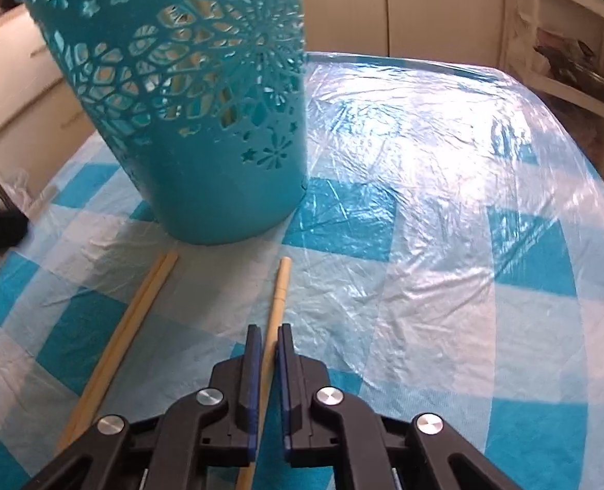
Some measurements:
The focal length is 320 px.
Which is more close to camera, the spot at pixel (x=368, y=422) or the teal cut-out basket at (x=188, y=83)?
the spot at pixel (x=368, y=422)
Camera-to-spot at pixel (x=303, y=125) range? No need to be exact.
approx. 151 millimetres
please estimate depth for the spot at pixel (x=116, y=179)
No need to be exact.
approx. 222 millimetres
